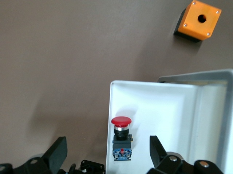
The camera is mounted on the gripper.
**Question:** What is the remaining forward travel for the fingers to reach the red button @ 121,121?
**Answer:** 8.0 centimetres

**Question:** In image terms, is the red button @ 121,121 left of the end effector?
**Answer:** no

